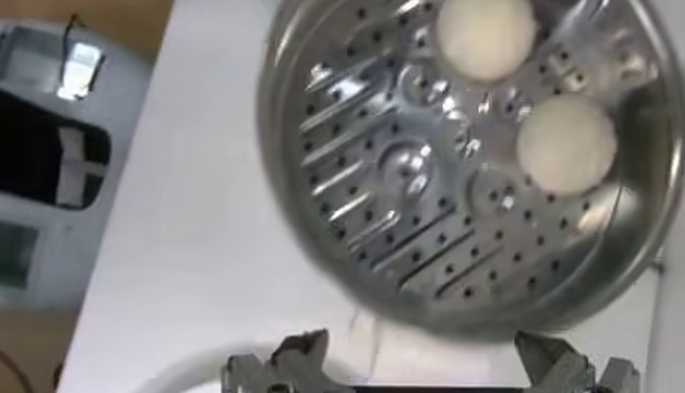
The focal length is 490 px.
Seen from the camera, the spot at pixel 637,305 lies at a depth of 51 cm.
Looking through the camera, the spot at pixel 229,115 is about 54 cm away.
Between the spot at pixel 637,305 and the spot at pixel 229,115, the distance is 50 cm.
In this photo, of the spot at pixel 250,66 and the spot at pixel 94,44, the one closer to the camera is the spot at pixel 250,66.
